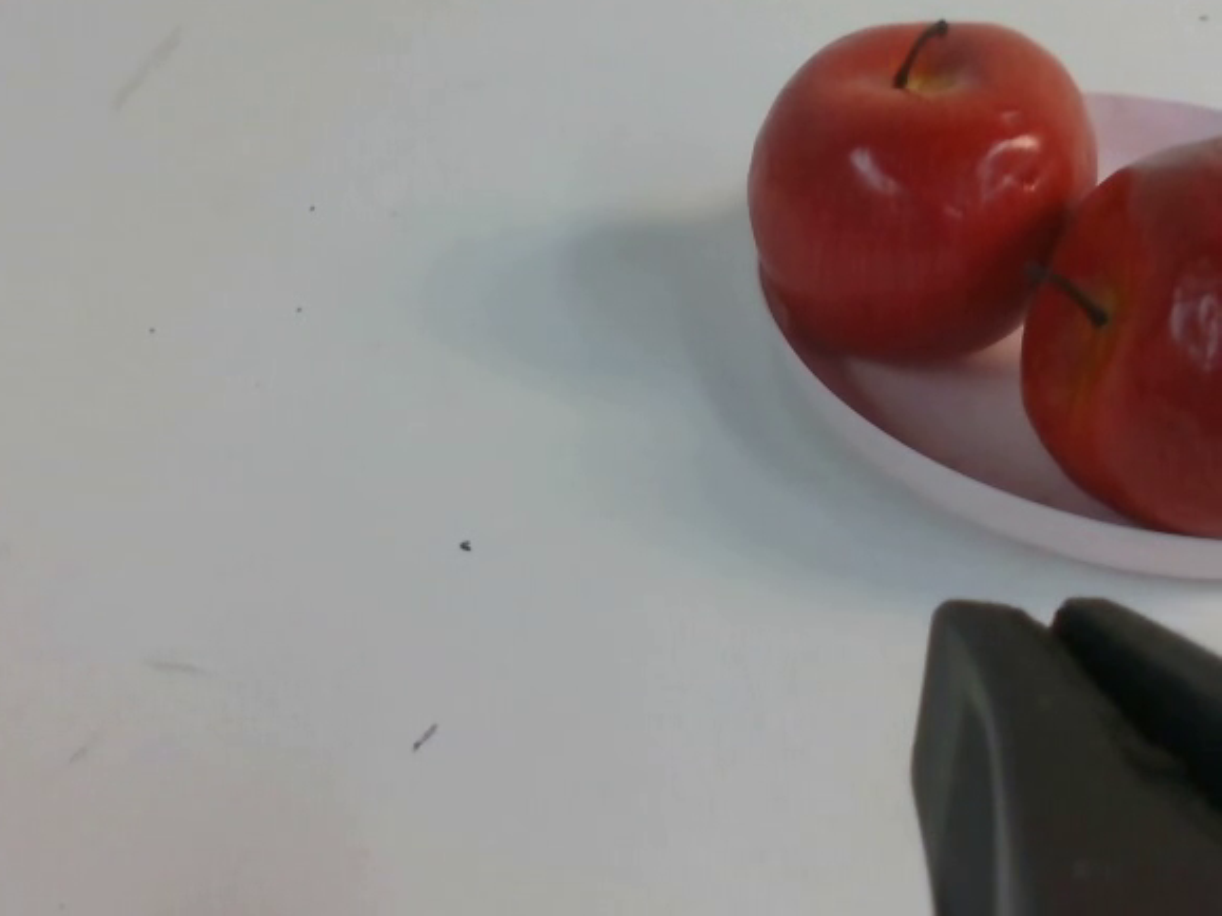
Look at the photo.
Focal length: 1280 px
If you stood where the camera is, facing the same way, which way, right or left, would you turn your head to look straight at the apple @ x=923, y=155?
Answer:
right
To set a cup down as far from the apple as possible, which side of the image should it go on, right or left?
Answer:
left
